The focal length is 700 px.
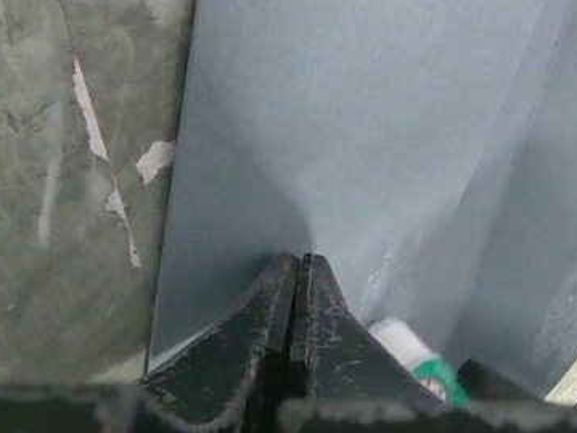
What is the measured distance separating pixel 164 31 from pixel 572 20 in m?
0.12

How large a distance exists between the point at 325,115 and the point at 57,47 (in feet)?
0.18

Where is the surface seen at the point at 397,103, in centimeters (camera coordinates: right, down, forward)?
(2.4, -2.4, 14.9)

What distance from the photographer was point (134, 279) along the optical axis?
130 millimetres

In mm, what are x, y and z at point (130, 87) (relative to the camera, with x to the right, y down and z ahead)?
(-24, -20, 109)

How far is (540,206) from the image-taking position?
0.20 meters

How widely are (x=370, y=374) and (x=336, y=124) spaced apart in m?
0.07

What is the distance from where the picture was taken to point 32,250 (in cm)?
11.4

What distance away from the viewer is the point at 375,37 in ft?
0.44

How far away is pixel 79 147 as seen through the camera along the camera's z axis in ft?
0.36

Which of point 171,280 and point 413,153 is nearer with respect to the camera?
point 171,280

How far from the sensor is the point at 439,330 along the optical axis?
218 millimetres

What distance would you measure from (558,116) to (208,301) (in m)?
0.11

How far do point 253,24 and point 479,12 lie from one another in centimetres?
6.1

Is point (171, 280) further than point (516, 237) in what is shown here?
No

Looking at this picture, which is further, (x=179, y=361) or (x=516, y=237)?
(x=516, y=237)

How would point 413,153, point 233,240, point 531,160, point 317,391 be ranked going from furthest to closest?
1. point 531,160
2. point 413,153
3. point 233,240
4. point 317,391

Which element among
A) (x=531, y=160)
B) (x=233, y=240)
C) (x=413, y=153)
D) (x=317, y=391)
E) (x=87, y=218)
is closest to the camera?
(x=317, y=391)

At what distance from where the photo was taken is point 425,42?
0.14 meters

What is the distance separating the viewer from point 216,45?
0.11 metres

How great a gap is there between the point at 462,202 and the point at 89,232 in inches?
4.16

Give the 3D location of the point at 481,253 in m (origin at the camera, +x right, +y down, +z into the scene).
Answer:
(0.059, 0.011, 0.209)

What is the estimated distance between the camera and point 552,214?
8.05 inches
